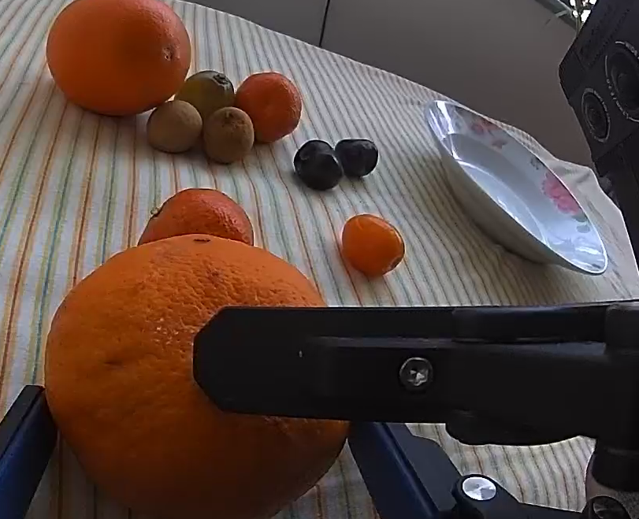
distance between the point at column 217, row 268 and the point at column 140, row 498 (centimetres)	5.0
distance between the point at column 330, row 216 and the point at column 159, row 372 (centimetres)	15.8
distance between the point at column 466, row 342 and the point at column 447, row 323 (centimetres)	0.5
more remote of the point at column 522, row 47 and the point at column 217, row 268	point at column 522, row 47
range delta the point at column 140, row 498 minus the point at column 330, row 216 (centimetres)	-14.8
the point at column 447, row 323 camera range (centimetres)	7.2
